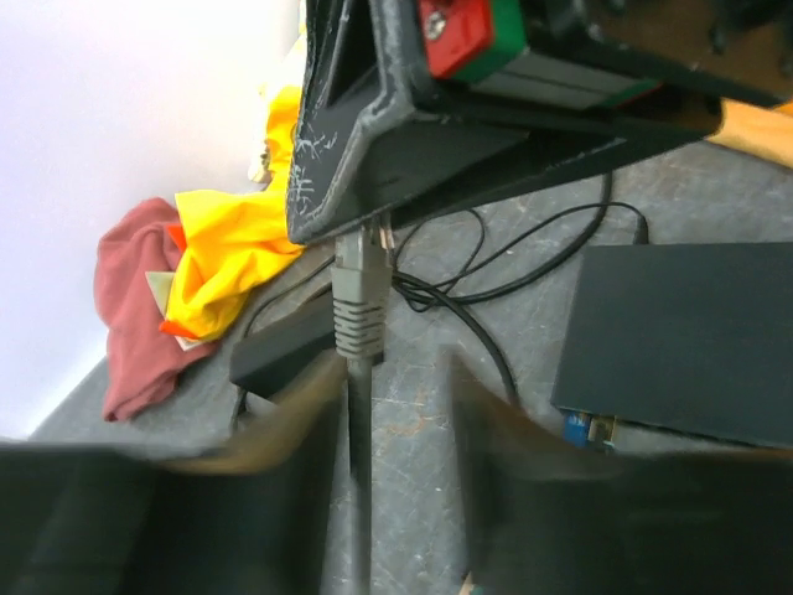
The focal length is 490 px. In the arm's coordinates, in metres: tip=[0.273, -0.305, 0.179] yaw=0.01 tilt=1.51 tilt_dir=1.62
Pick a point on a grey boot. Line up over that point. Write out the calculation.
Grey boot: at (357, 298)
Spot straight below the gripper: (560, 482)
Error right in the image ≈ 0.014 m (measured parallel to the ground, though from here the point appears left of the landing spot)
Error up in the image ≈ -0.005 m (measured parallel to the ground, though from here the point appears above the landing spot)
Image right, in the arm's axes = (cos(yaw), sin(yaw)) = (cos(0.01), sin(0.01)) = (1.000, 0.010)
Image up, in the arm's axes = (-sin(yaw), cos(yaw)) = (-0.010, 1.000)
Move = error right * image right + error up * image up = 0.014 * (1.000, 0.010) + (-0.005) * (-0.010, 1.000) = (0.014, -0.005) m
Target = tip + move = (0.273, -0.305) + (0.014, -0.005) = (0.287, -0.310) m
Distance to move = sqrt(0.014^2 + (-0.005)^2) = 0.015 m
Already lined up (within 0.02 m)? 0.015 < 0.02, so yes
